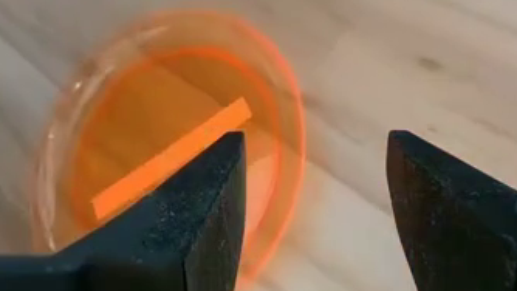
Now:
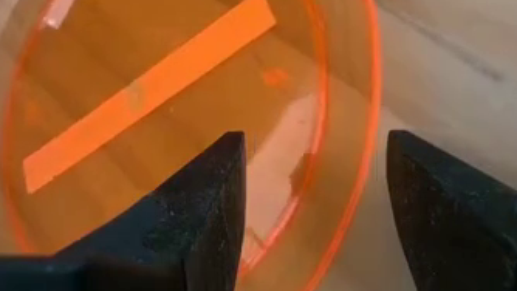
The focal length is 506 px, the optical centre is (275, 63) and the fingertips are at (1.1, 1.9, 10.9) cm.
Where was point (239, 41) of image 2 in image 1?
[230, 125]
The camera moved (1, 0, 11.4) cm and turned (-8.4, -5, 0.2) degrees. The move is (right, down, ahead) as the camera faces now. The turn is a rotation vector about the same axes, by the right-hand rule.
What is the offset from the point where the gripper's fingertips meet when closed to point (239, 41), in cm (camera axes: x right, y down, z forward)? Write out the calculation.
Match in image 1: (230, 125)
Lens distortion: small
With the camera's turn undone = (230, 125) rotated by (8.4, 5, -0.2) degrees = (275, 50)
Shift in x = 275 - 239 = 36 px
Pixels from centre = 275 - 275 = 0 px
Depth = (focal length * move right - pixels from centre * move ahead) / shift = (506 * 1 - 0 * 11.4) / 36 = (506 - 0) / 36 = 506 / 36 = 14.1 cm
Right of the camera = (x - centre x) * depth / focal length = (239 - 275) * 14.1 / 506 = -1.0 cm
Down from the camera = (y - centre y) * depth / focal length = (41 - 63) * 14.1 / 506 = -0.6 cm
From the fingertips = (right, down, depth) - fingertips = (-1.0, -0.6, 14.1) - (1.1, 1.9, 10.9) = (-2.1, -2.5, 3.2) cm
Would the fingertips close on that exact spot? no
